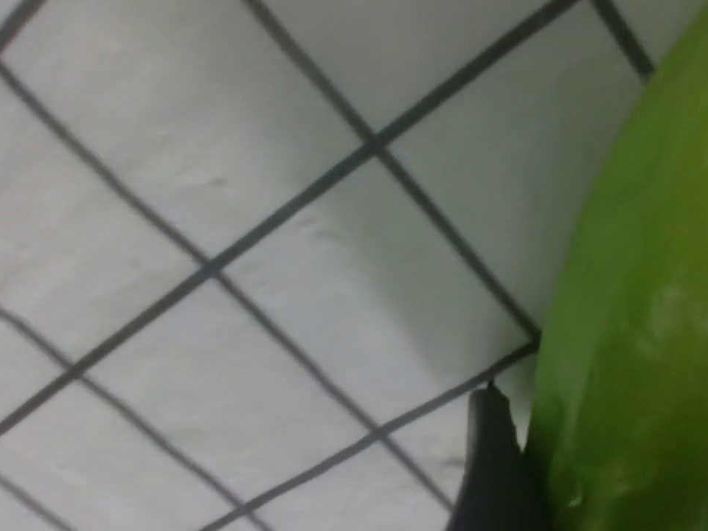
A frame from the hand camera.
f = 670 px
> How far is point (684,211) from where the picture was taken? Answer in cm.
It's roughly 7.5 cm from the lens.
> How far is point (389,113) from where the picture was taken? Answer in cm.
It's roughly 11.2 cm from the lens.
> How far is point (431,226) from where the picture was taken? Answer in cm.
It's roughly 12.1 cm from the lens.
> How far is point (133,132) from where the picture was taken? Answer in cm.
It's roughly 11.8 cm from the lens.
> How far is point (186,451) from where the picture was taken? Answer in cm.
It's roughly 15.0 cm from the lens.
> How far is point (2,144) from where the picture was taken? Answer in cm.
It's roughly 12.1 cm from the lens.
